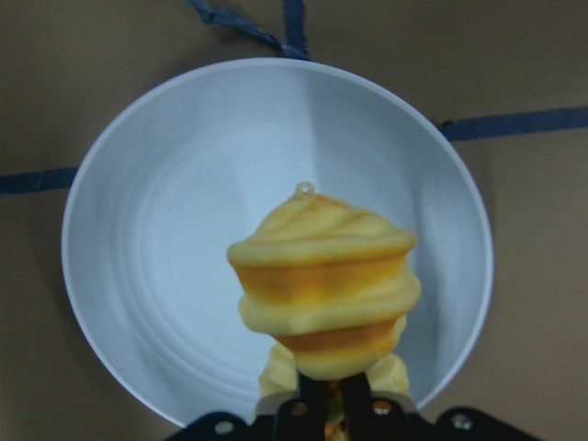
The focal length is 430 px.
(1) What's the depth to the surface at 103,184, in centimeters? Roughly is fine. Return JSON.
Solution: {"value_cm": 19}
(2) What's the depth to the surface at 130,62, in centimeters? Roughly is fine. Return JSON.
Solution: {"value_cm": 20}
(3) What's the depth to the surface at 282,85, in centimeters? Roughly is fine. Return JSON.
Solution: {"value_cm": 18}
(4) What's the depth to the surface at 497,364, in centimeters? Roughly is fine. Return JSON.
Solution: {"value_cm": 24}
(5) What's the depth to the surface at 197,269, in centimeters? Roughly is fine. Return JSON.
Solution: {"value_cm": 23}
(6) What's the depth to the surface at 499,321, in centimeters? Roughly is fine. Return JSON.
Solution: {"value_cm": 23}
